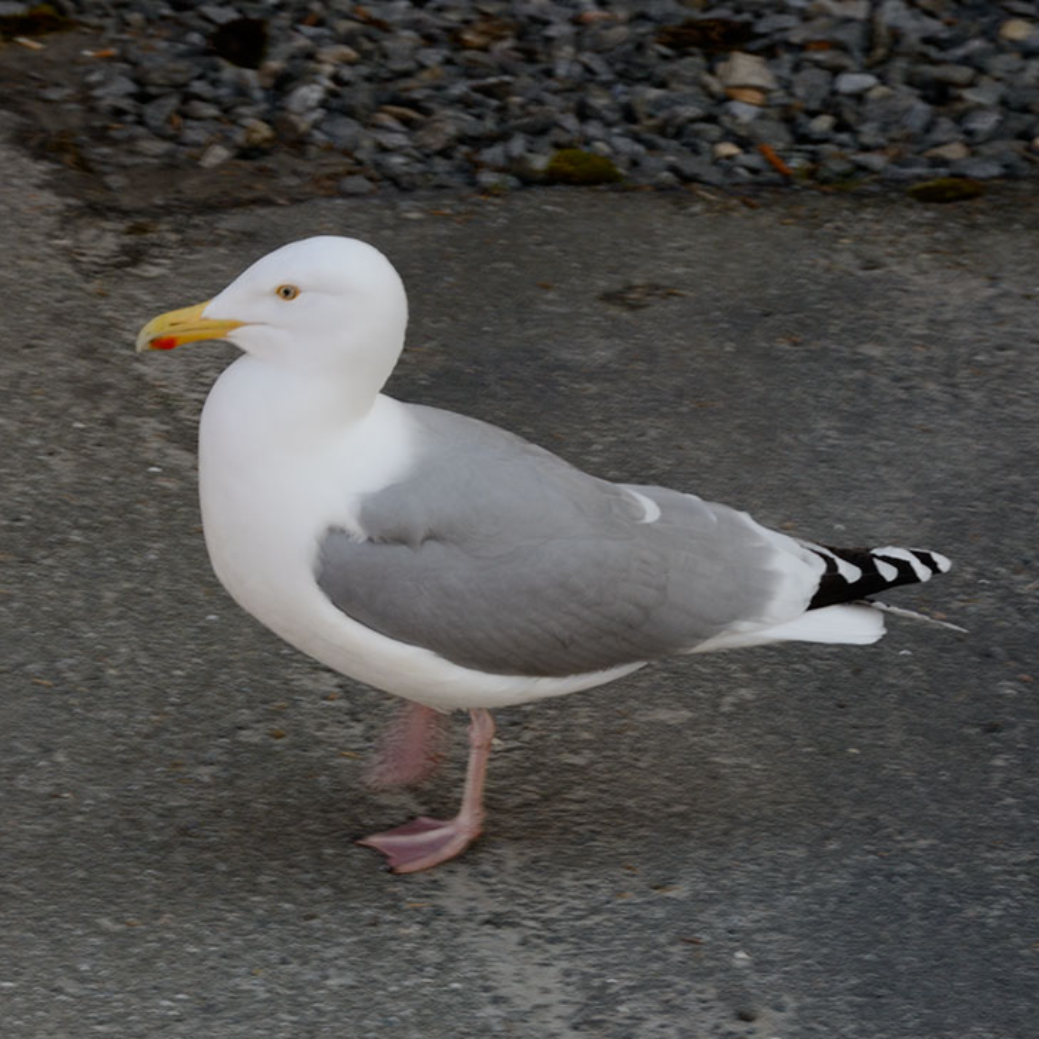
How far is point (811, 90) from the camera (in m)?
5.867
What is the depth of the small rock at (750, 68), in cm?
592.2
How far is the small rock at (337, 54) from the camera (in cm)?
591.8
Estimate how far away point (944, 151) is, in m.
5.617
